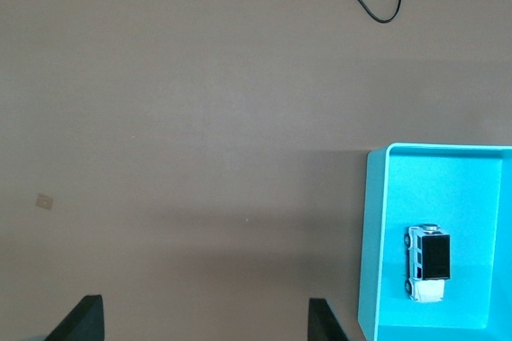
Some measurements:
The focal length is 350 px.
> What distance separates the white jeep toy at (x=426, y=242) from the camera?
531 mm.
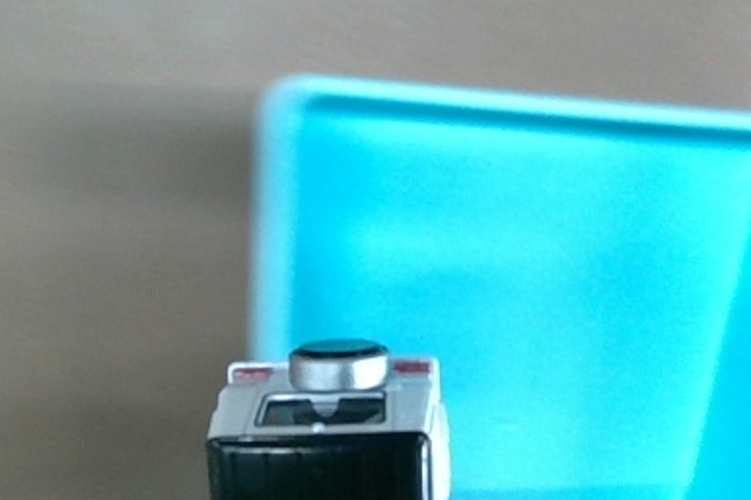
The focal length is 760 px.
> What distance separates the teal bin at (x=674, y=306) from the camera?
375 mm.
